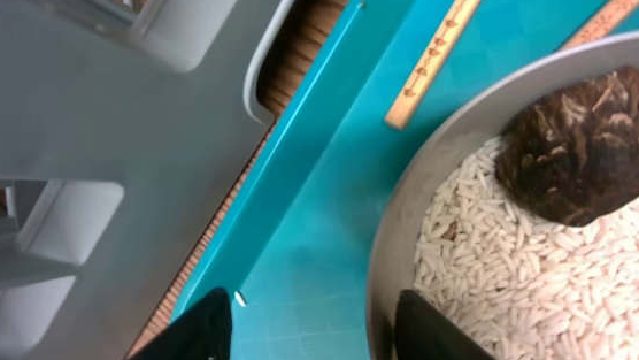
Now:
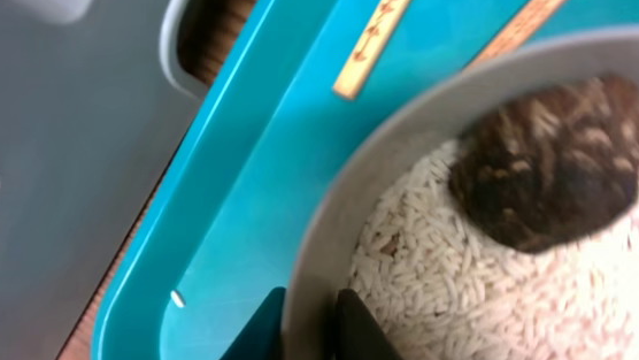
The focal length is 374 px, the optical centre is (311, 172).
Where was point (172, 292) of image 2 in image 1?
[236, 293]
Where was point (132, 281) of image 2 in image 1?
[206, 280]
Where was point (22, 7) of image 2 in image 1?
[160, 60]
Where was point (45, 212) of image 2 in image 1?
[147, 218]
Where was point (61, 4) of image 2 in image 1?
[184, 56]
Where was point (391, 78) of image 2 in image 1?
[436, 111]
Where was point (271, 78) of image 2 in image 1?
[331, 109]
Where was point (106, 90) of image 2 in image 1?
[203, 119]
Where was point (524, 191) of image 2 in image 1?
moved
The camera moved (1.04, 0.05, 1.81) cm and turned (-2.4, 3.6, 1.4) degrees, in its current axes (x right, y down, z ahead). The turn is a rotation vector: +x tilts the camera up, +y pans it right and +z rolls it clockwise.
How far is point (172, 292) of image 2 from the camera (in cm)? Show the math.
Match in image 1: (236, 293)
Lens distortion: small
Without the rotation = (236, 293) rotated by (2.4, -3.6, -1.4) degrees = (215, 280)
Parallax in x = 215 - 172 = 43 px
Pixels from centre = 215 - 311 = -96 px
Depth = (focal length * move right - pixels from centre * move ahead) / parallax = (374 * 1.04 - (-96) * 1.81) / 43 = (388.96 - (-173.76)) / 43 = 562.72 / 43 = 13.1 cm
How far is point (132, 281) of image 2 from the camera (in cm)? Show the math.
Match in image 1: (206, 280)
Lens distortion: small
Without the rotation = (206, 280) rotated by (2.4, -3.6, -1.4) degrees = (184, 268)
Parallax in x = 184 - 132 = 52 px
Pixels from centre = 184 - 311 = -127 px
Depth = (focal length * move right - pixels from centre * move ahead) / parallax = (374 * 1.04 - (-127) * 1.81) / 52 = (388.96 - (-229.87)) / 52 = 618.83 / 52 = 11.9 cm
